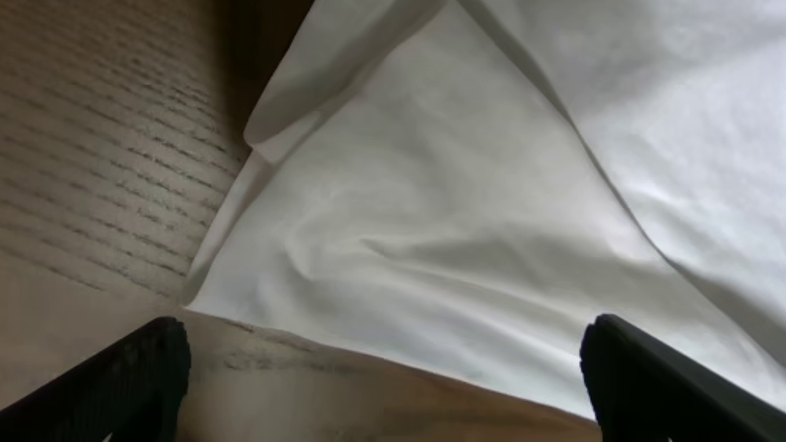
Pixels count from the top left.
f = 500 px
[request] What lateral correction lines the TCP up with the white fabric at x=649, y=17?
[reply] Right: 0.088 m.
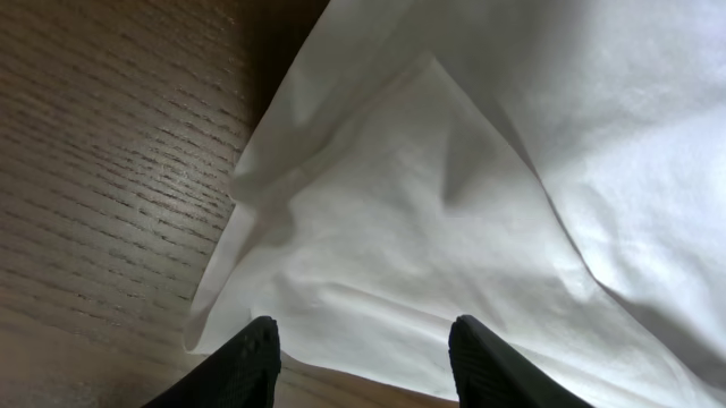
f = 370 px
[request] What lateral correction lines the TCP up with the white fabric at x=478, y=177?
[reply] Right: 0.042 m.
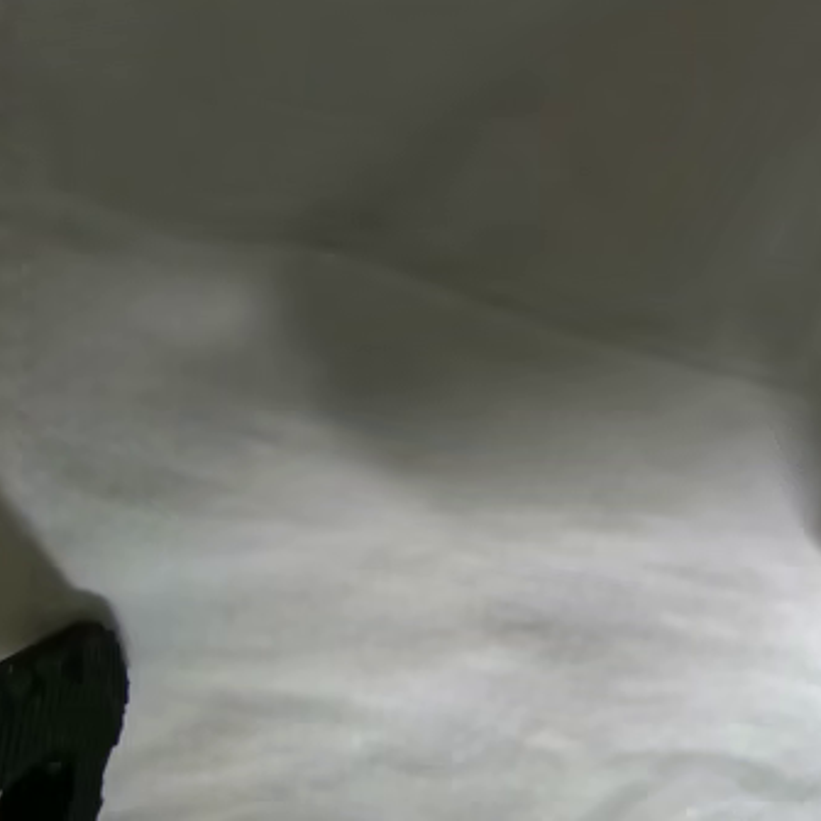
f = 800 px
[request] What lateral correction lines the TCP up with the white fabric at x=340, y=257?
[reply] Left: 0.015 m.
